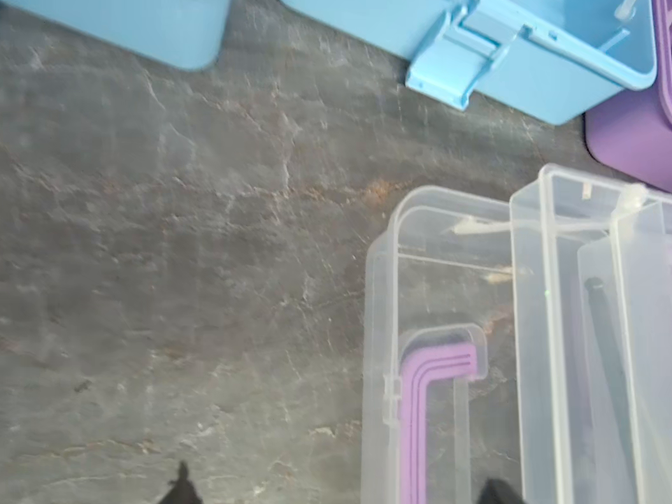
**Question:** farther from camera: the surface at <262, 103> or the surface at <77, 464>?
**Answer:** That's the surface at <262, 103>.

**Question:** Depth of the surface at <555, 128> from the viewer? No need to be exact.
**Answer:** It's 361 millimetres away.

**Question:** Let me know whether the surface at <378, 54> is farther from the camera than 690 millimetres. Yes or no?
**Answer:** no

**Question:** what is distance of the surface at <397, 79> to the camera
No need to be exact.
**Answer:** 305 millimetres, roughly.

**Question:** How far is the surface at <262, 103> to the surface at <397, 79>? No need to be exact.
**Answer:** approx 103 millimetres

